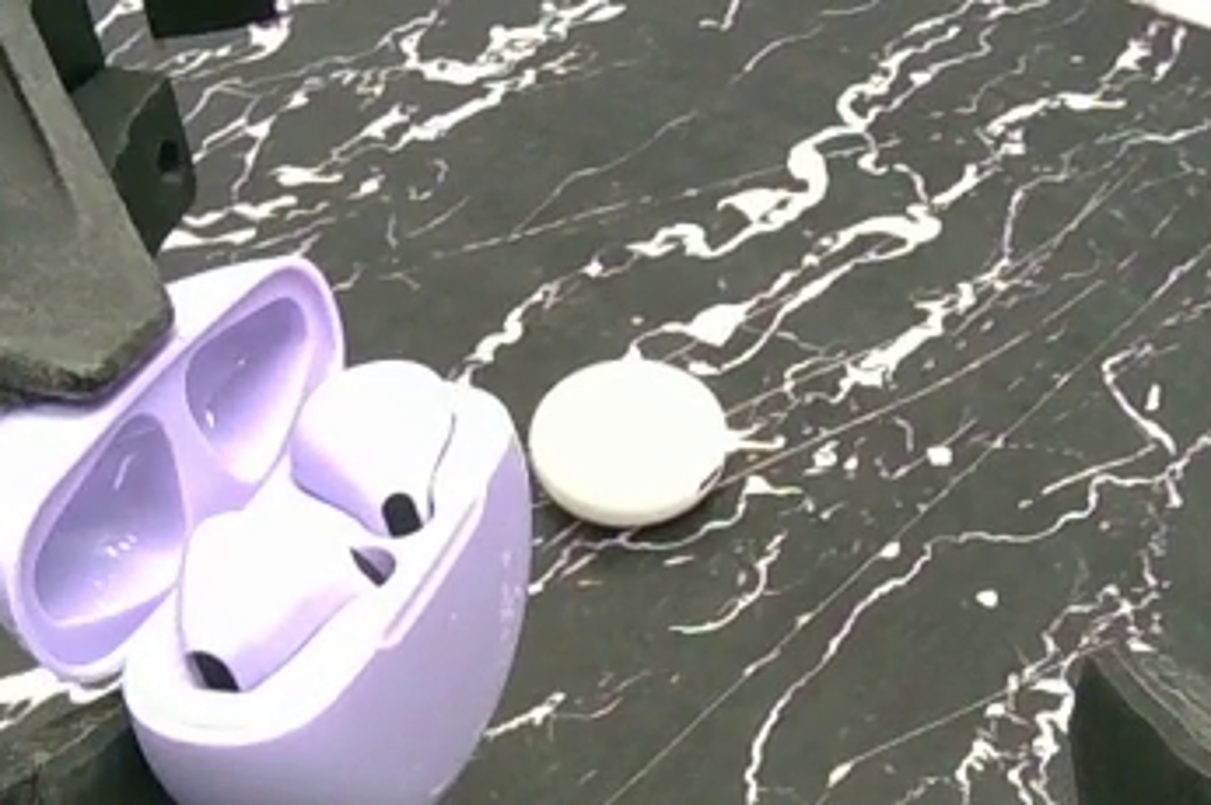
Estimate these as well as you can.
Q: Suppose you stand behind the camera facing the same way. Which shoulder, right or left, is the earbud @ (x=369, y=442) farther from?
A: right
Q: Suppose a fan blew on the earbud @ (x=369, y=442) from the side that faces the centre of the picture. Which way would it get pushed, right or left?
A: left
